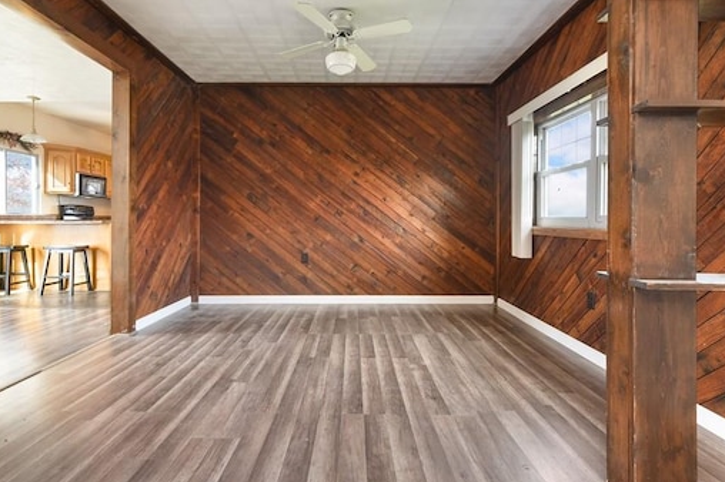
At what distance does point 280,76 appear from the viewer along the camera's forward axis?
4678mm

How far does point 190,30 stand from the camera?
355cm

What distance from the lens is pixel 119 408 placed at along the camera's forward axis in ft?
7.16

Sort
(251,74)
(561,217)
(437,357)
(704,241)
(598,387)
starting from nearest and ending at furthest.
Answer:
(704,241) → (598,387) → (437,357) → (561,217) → (251,74)

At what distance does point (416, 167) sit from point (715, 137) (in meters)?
3.18

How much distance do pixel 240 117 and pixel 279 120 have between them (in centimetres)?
48

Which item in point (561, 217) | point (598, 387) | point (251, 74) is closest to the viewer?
point (598, 387)

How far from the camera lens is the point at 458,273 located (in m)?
5.10

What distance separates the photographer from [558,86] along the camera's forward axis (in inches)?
136

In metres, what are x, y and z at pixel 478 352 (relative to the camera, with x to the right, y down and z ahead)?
(0.90, 0.87, 3.23)

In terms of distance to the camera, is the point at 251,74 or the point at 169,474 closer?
the point at 169,474

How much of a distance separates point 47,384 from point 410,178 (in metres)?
3.96

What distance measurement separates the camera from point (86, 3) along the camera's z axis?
303 cm

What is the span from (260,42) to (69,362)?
3080 millimetres

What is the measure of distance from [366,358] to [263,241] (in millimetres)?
2522

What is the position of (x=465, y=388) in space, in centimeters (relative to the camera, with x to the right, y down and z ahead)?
(62, 89, 251)

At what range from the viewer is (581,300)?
3.26 metres

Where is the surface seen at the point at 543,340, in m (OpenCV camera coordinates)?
(1.56, 0.86, 3.60)

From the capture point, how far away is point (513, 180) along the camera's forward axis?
14.4ft

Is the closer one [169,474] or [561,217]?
[169,474]

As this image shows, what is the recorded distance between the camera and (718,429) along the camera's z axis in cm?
206

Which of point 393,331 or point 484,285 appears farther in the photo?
point 484,285

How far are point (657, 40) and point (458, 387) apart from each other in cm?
198
